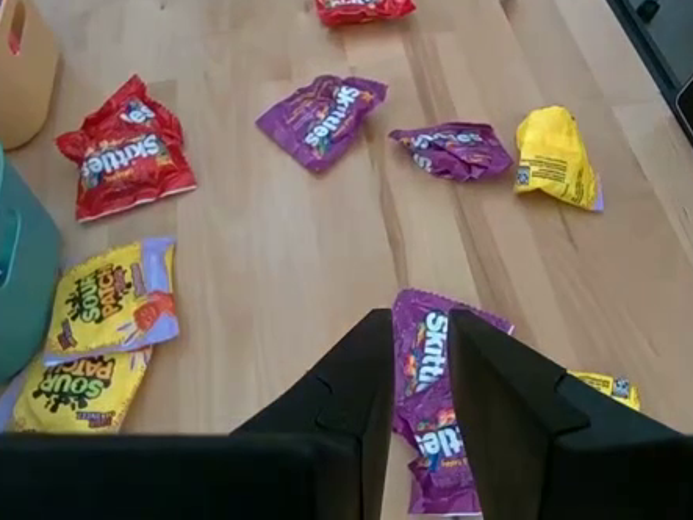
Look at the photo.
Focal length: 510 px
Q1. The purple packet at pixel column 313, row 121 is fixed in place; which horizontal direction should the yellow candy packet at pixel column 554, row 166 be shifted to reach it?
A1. left

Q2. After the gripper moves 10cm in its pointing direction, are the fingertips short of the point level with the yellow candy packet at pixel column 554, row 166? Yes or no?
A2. yes

